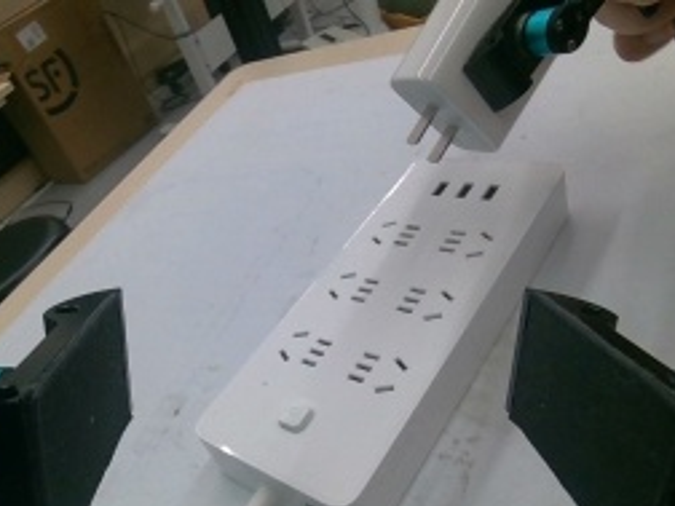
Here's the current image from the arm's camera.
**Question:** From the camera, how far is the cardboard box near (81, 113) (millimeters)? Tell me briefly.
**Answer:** The cardboard box near (81, 113) sits 2442 mm from the camera.

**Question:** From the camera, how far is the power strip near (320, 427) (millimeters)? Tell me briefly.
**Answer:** The power strip near (320, 427) sits 230 mm from the camera.

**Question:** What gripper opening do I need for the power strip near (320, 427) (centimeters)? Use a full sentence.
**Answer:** Side to side, the width of the power strip near (320, 427) is about 8.9 cm.

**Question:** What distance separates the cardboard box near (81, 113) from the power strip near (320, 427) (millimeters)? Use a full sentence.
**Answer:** In the real scene, the cardboard box near (81, 113) and the power strip near (320, 427) are separated by 2527 mm, point to point.

